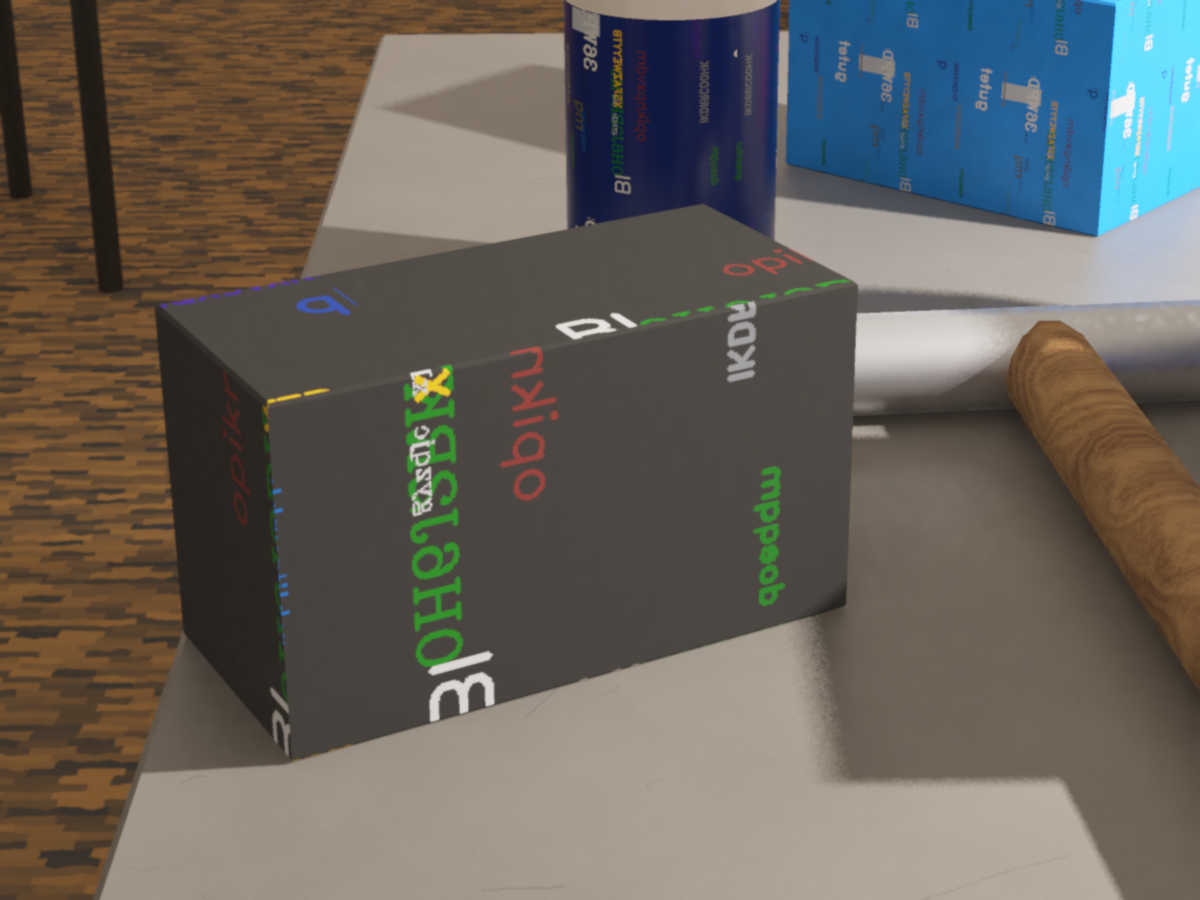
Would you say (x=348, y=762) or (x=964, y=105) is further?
(x=964, y=105)

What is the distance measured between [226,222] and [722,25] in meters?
2.260

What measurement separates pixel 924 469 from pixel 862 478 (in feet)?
0.055

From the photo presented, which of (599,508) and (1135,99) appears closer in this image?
(599,508)

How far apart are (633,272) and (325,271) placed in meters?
0.247

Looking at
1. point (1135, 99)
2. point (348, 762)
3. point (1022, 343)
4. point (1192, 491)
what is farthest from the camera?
point (1135, 99)

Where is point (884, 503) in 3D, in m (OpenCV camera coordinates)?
(0.068, 0.013, 0.577)

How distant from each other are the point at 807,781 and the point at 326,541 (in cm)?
10.3

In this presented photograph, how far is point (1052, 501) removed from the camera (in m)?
0.577

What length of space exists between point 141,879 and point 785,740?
0.422 feet

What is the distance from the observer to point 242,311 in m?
0.483

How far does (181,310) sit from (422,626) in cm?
8.1

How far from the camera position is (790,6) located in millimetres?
805

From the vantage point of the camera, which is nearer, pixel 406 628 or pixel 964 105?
pixel 406 628

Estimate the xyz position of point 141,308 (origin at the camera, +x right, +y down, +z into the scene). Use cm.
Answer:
(-49.5, -15.3, 258.7)

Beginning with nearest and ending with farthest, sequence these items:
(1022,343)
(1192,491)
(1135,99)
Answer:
(1192,491), (1022,343), (1135,99)

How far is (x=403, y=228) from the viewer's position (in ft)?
2.522

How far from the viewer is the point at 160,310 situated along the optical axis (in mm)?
485

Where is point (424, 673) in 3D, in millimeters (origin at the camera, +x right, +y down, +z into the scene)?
(-35, 44, 477)

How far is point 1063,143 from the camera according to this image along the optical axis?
751 millimetres

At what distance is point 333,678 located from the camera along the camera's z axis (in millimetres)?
467

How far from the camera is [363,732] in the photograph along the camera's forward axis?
0.475 m

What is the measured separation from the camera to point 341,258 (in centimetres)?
74.3
